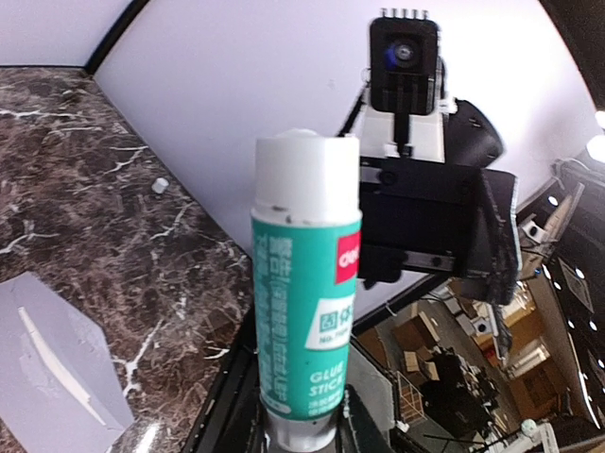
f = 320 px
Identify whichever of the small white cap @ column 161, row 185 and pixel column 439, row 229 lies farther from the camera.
the small white cap @ column 161, row 185
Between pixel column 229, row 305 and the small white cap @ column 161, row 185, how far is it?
27.4 cm
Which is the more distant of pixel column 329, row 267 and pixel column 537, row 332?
pixel column 537, row 332
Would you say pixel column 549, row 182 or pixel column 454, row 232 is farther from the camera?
pixel column 549, row 182
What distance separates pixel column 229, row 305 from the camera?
58.4 cm
